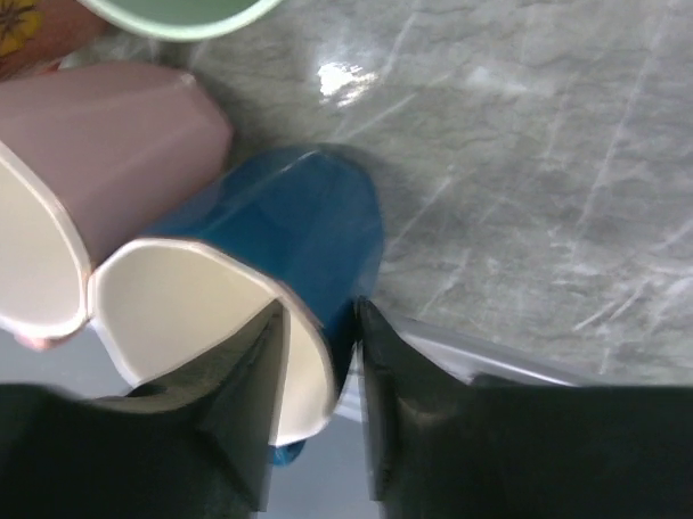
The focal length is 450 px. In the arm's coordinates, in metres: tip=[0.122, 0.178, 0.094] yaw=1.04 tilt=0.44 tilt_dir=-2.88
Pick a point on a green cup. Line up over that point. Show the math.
Green cup: at (162, 11)
Where the gripper would land: (366, 232)
Error right in the picture ≈ -0.030 m
Error up in the picture ≈ 0.088 m
Picture right, in the arm's axes = (cos(yaw), sin(yaw)) = (cos(1.04), sin(1.04)) = (0.506, 0.862)
Picture up, in the arm's axes = (-sin(yaw), cos(yaw)) = (-0.862, 0.506)
Move = error right * picture right + error up * picture up = -0.030 * (0.506, 0.862) + 0.088 * (-0.862, 0.506) = (-0.091, 0.019) m
Target = tip + move = (0.122, 0.178) + (-0.091, 0.019) = (0.031, 0.197) m
Distance to move = sqrt((-0.091)^2 + 0.019^2) = 0.093 m
Lined up already (within 0.02 m)? 0.093 >= 0.02, so no
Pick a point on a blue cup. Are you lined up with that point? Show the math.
Blue cup: at (286, 229)
Where the gripper would land: (366, 232)
Error right in the picture ≈ -0.009 m
Error up in the picture ≈ 0.031 m
Picture right, in the arm's axes = (cos(yaw), sin(yaw)) = (cos(1.04), sin(1.04)) = (0.506, 0.862)
Picture up, in the arm's axes = (-sin(yaw), cos(yaw)) = (-0.862, 0.506)
Move = error right * picture right + error up * picture up = -0.009 * (0.506, 0.862) + 0.031 * (-0.862, 0.506) = (-0.031, 0.008) m
Target = tip + move = (0.122, 0.178) + (-0.031, 0.008) = (0.091, 0.186) m
Distance to move = sqrt((-0.031)^2 + 0.008^2) = 0.032 m
Lined up (within 0.02 m)? 0.032 >= 0.02, so no
